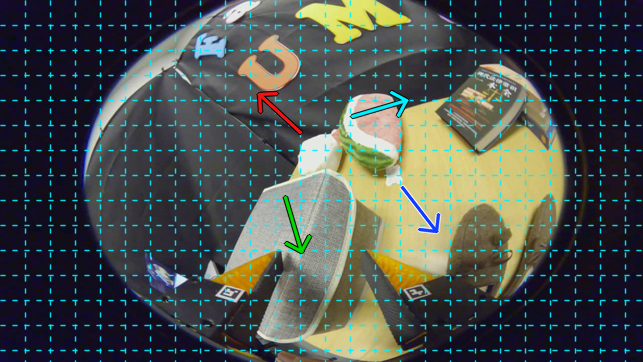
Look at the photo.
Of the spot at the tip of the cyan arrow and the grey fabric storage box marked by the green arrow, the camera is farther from the spot at the tip of the cyan arrow.
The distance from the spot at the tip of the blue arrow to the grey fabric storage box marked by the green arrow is 21 cm.
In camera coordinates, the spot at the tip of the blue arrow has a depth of 20 cm.
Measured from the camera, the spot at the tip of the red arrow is 68 cm away.
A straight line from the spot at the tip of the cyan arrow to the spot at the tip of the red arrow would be 71 cm long.
